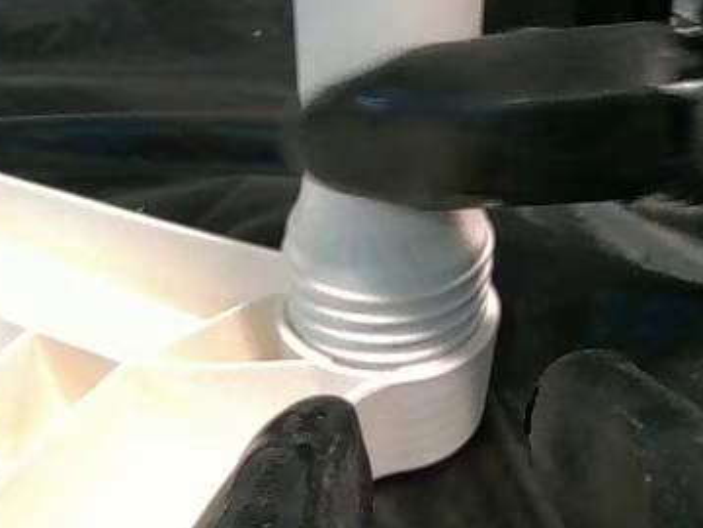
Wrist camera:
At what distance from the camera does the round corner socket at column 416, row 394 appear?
Roughly 16 centimeters.
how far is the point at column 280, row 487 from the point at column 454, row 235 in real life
Roughly 9 centimeters.
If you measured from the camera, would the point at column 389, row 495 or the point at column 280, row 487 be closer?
The point at column 280, row 487.
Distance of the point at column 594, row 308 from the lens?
Roughly 21 centimeters.
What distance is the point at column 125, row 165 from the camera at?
Roughly 28 centimeters.
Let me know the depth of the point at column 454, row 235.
Roughly 15 centimeters.
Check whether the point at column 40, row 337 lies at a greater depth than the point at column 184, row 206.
Nope.
